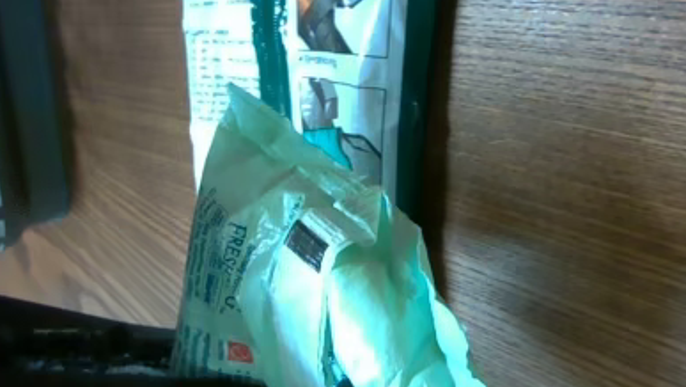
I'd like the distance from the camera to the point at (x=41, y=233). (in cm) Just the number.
51.2
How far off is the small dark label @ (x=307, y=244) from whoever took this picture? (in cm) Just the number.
10.8
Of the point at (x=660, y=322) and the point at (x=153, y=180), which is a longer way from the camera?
point at (x=153, y=180)
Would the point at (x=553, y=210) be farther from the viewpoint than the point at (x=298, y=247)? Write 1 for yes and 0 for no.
1
